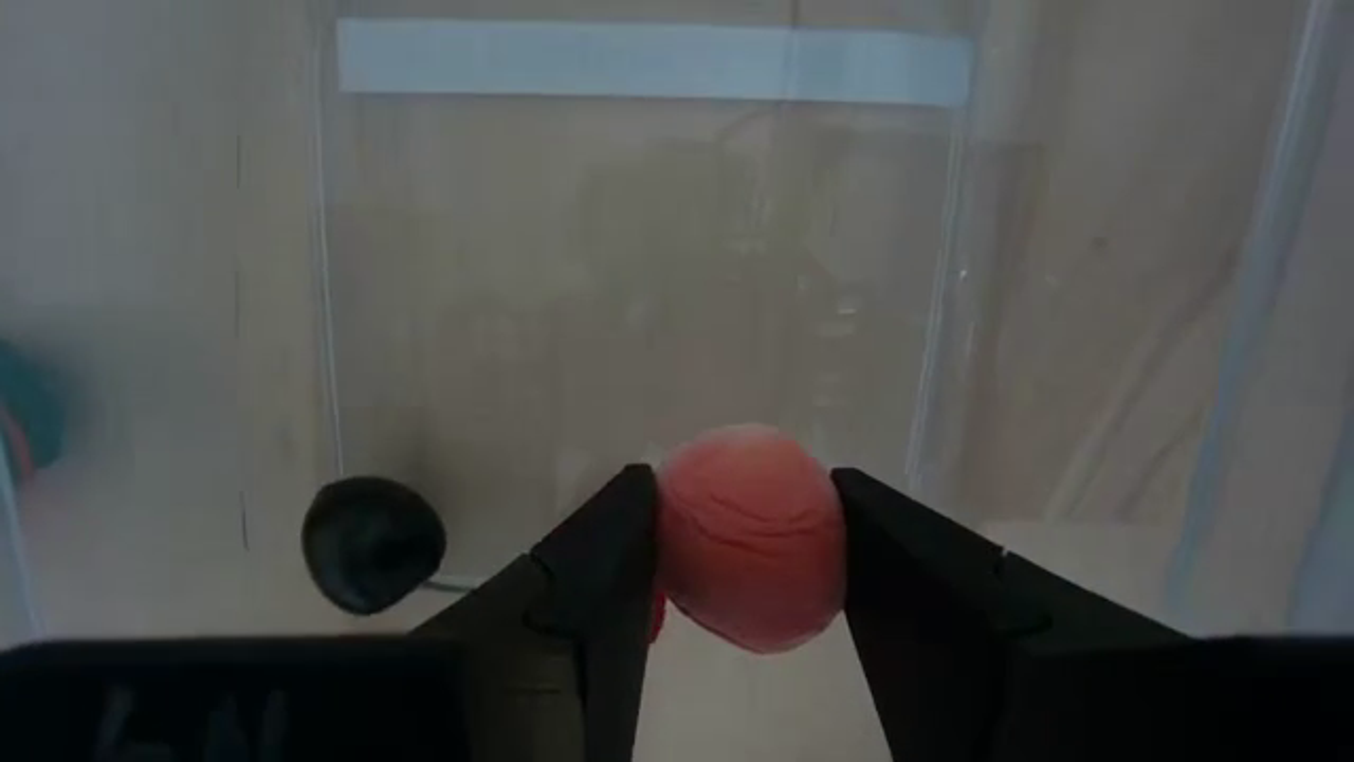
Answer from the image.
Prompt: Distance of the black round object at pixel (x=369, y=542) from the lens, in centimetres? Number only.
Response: 12.3

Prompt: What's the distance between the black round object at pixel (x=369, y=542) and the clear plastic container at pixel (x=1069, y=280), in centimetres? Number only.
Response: 14.5

